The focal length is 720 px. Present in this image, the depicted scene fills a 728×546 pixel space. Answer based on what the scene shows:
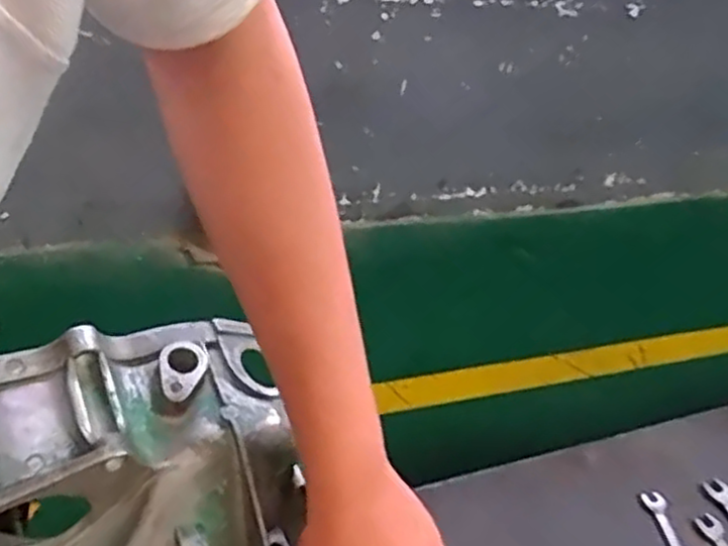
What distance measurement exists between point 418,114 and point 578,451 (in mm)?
1471

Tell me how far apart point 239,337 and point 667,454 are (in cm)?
56.5

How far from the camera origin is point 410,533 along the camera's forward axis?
15.81 inches

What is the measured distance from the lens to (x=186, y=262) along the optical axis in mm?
1927

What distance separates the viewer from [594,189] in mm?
2568

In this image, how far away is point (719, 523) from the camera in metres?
0.782

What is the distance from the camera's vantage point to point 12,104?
0.265 metres

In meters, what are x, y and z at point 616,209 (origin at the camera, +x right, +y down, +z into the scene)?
(0.845, -0.239, 2.658)

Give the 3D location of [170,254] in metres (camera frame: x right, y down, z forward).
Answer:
(-0.539, -0.056, 1.923)

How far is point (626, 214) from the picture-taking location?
2668 millimetres

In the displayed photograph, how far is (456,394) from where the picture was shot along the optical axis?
1.820 m

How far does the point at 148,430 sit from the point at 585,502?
0.498 meters

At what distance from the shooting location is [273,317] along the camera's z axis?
1.222ft

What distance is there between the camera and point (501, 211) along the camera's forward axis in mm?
2414

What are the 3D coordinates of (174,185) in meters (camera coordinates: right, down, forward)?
(-0.523, -0.244, 1.892)
